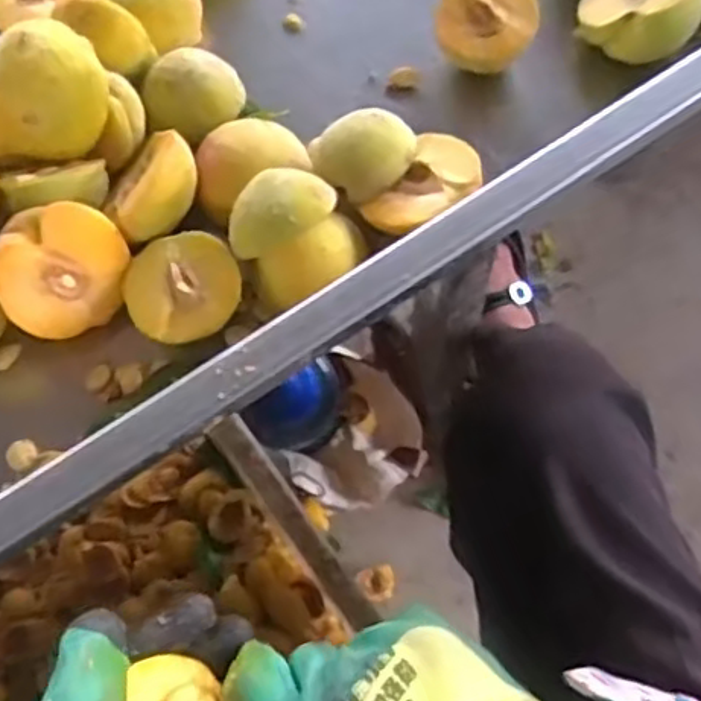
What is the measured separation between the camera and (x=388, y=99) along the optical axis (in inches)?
19.08

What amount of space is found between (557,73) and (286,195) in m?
0.20

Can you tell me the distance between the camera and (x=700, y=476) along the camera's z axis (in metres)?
0.81

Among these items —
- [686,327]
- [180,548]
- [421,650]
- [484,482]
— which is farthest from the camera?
[686,327]

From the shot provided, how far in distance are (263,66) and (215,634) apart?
0.32 meters

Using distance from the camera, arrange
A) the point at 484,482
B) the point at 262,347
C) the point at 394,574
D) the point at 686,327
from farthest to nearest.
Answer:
the point at 686,327
the point at 394,574
the point at 484,482
the point at 262,347

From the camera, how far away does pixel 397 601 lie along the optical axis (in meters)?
0.76

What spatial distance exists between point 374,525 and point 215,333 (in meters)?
0.41

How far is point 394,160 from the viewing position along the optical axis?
1.399 ft

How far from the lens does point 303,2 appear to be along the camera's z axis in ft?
1.68

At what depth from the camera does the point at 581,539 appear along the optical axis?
1.217ft

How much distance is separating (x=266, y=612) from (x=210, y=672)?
22.0 centimetres

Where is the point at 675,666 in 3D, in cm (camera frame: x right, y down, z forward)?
(13.4, 13.1, 35.5)

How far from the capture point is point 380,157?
16.74 inches

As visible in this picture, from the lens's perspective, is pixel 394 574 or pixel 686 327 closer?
pixel 394 574

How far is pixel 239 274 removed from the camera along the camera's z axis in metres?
0.42

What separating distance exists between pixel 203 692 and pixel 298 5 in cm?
38.8

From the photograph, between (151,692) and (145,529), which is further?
(145,529)

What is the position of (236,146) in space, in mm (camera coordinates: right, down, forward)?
(-60, -107, 440)

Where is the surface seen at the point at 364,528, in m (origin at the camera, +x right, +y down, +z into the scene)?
(0.012, 0.164, 0.783)

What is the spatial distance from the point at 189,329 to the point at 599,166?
21.0cm

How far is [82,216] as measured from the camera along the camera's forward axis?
0.41m

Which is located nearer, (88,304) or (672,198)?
(88,304)
